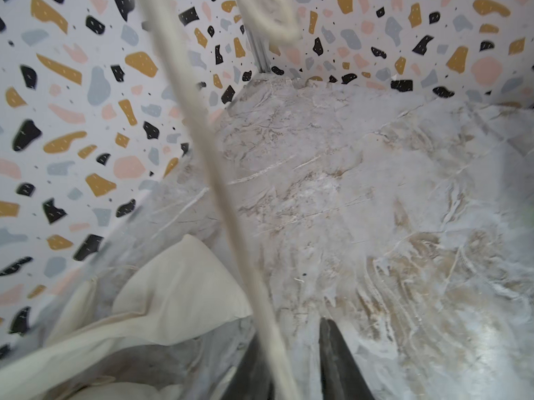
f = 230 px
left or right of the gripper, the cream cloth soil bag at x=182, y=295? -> left
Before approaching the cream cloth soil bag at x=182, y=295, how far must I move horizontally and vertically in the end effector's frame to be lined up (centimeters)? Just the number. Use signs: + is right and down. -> [-15.2, 15.1]
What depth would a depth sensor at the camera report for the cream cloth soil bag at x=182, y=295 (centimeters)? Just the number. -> 30.2
